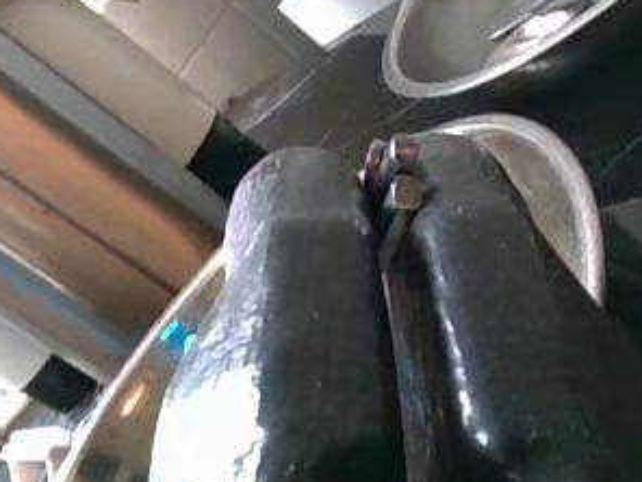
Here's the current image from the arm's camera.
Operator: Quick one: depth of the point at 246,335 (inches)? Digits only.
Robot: 2.6
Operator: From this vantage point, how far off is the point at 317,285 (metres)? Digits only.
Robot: 0.067
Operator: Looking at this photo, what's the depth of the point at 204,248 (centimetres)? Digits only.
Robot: 41.3
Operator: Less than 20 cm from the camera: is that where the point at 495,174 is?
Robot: yes
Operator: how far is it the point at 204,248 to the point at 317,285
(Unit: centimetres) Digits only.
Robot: 34.9
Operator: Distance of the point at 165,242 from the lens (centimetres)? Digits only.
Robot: 40.5
